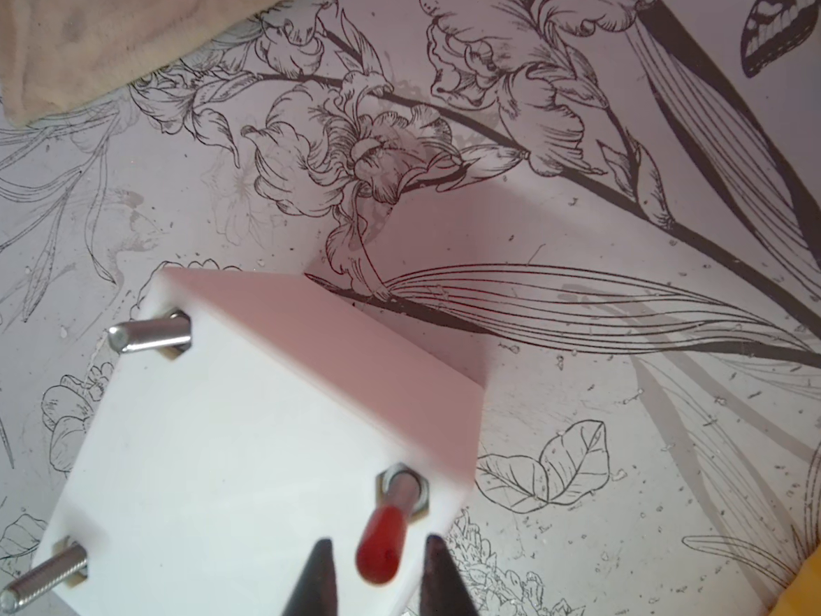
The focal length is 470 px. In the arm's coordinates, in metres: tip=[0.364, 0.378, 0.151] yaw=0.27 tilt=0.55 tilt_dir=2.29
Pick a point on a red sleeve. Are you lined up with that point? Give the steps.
Red sleeve: at (379, 552)
Where the gripper would land: (377, 568)
Offset right in the picture ≈ 0.001 m
Offset up in the picture ≈ 0.003 m
Picture right, in the arm's axes = (cos(yaw), sin(yaw)) = (cos(0.27), sin(0.27)) = (0.964, 0.267)
Picture up, in the arm's axes = (-sin(yaw), cos(yaw)) = (-0.267, 0.964)
Move = offset right × picture right + offset up × picture up = 0.001 × (0.964, 0.267) + 0.003 × (-0.267, 0.964) = (0.000, 0.003) m
Goal = tip + move = (0.364, 0.378) + (0.000, 0.003) = (0.364, 0.381) m
Length of the move = √(0.000² + 0.003²) = 0.003 m
Lined up (within 0.02 m)? 0.003 < 0.02, so yes
